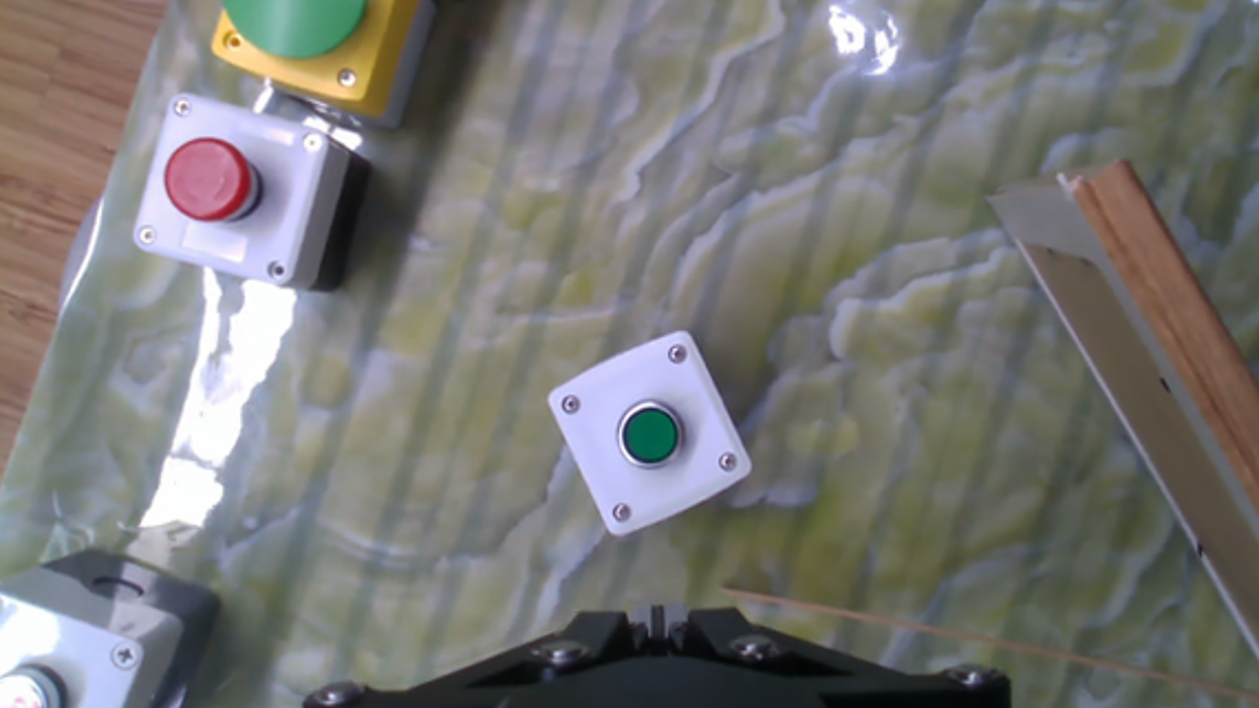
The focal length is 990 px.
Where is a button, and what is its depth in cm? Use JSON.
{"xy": [212, 179], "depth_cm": 41.4}
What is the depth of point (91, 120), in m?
1.321
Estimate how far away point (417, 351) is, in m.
0.506
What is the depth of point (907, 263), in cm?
51.1
